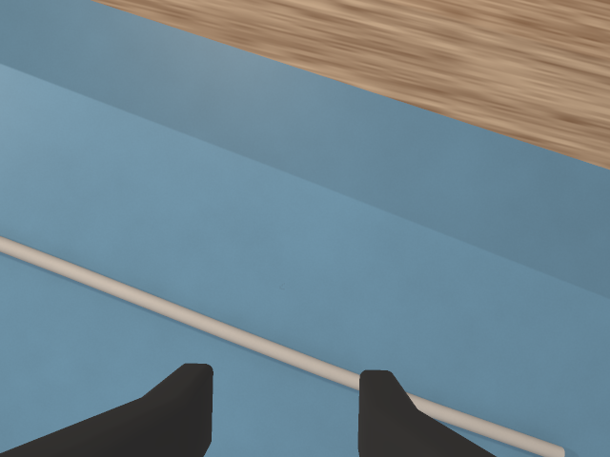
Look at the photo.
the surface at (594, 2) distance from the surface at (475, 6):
55 mm
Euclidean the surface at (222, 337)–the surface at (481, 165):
145 mm
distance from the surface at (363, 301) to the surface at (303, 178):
64 mm
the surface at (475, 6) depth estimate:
229 mm
